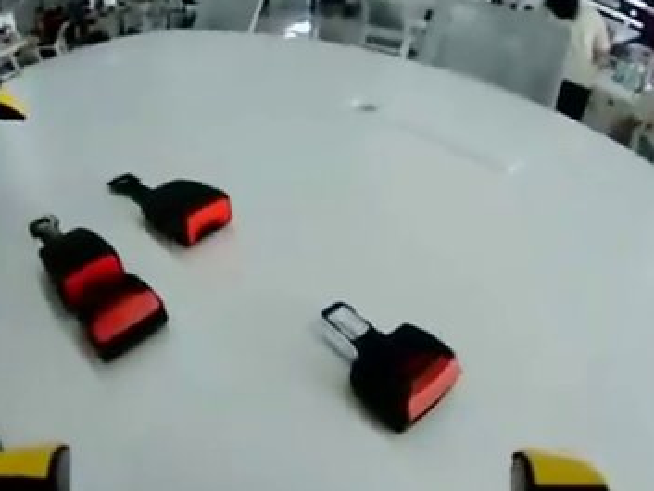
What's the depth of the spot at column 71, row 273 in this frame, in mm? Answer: 216 millimeters
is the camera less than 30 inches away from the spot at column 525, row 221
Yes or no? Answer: Yes
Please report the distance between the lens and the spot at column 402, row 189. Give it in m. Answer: 0.405 meters
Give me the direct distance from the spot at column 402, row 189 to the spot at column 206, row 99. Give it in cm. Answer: 40.1 centimeters
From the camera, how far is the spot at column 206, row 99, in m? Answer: 0.618 meters
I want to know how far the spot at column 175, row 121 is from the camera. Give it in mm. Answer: 527 millimeters
